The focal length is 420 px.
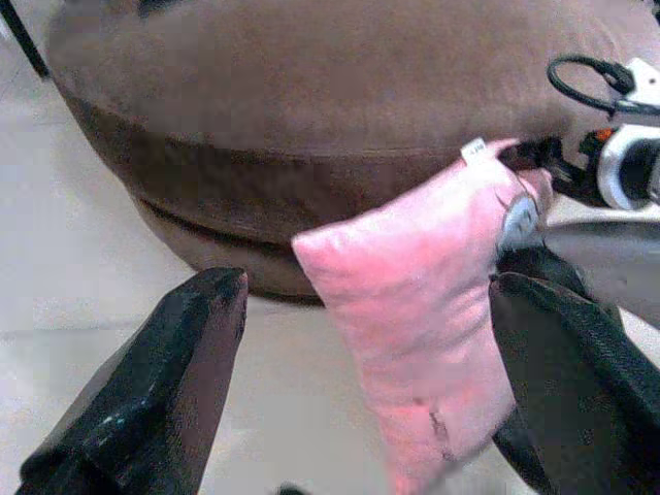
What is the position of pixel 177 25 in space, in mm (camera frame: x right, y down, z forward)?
(-167, -236, 432)

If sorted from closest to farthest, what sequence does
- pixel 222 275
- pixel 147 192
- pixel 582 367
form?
pixel 582 367, pixel 222 275, pixel 147 192

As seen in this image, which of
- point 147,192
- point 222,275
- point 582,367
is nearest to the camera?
point 582,367

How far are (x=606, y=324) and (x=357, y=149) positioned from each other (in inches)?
13.62

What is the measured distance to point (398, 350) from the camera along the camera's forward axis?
15.63 inches

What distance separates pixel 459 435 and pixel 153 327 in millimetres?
479

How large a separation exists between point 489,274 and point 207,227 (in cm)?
34.0

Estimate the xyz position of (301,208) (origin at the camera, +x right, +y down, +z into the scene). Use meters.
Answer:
(-0.040, -0.046, 0.460)

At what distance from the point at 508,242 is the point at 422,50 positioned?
206 mm

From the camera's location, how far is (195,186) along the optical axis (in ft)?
1.518

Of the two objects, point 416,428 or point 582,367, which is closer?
point 582,367

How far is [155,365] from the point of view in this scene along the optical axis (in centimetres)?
6.2

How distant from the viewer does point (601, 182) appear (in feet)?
1.092

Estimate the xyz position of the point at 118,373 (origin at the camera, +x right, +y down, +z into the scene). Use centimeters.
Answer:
(-3.2, 1.8, 6.1)

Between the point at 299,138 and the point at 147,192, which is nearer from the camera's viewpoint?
the point at 299,138

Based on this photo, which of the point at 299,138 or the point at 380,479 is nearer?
the point at 299,138

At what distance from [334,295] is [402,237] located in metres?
0.078

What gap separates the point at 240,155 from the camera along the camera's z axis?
1.346ft

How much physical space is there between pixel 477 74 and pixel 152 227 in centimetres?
51.4

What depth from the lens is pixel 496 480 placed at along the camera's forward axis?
1.798 ft

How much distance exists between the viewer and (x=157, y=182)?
484mm

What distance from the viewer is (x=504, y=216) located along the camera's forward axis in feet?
1.240

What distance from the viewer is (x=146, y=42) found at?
42.7 cm
